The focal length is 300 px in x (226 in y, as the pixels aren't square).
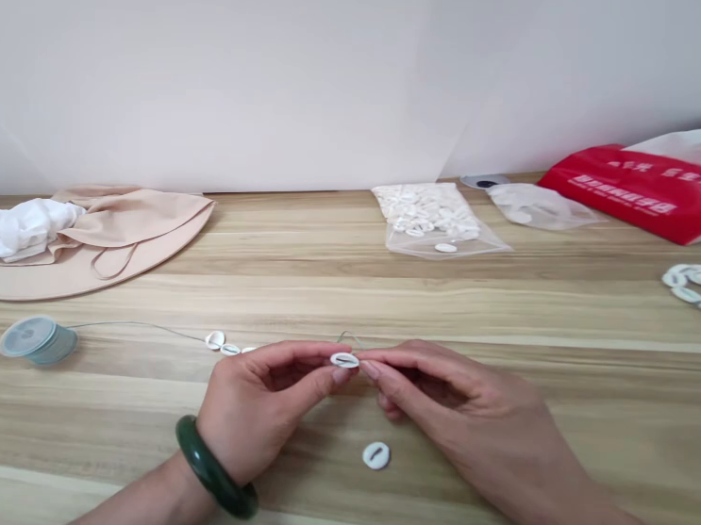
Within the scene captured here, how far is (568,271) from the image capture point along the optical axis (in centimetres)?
39.6

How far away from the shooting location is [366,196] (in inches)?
18.05

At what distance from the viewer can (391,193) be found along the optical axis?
0.433 m

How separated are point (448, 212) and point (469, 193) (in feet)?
0.298

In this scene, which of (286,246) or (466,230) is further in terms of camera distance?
(466,230)

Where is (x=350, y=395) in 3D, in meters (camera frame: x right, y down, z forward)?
(-0.004, 0.136, 0.266)

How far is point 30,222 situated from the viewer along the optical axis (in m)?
0.267

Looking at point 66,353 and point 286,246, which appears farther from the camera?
point 286,246

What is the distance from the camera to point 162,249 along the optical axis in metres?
0.330

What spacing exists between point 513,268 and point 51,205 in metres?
0.585

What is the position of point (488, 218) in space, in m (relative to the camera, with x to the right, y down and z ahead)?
(0.159, -0.077, 0.449)

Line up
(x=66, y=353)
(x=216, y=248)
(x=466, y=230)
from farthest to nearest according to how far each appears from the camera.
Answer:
(x=466, y=230), (x=216, y=248), (x=66, y=353)

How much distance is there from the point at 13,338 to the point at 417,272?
0.407m

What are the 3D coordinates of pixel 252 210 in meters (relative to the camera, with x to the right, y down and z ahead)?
(-0.135, -0.097, 0.405)

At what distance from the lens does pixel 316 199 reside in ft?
1.450

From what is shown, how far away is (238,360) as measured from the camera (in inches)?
7.70

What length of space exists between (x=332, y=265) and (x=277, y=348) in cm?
16.5

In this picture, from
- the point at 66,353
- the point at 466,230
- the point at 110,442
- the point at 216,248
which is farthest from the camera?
the point at 466,230

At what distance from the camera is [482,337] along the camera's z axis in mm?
322

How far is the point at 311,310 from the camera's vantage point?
0.311m

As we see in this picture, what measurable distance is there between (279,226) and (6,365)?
0.359 meters

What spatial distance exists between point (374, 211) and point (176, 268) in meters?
0.282

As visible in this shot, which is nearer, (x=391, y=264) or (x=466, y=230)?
(x=391, y=264)
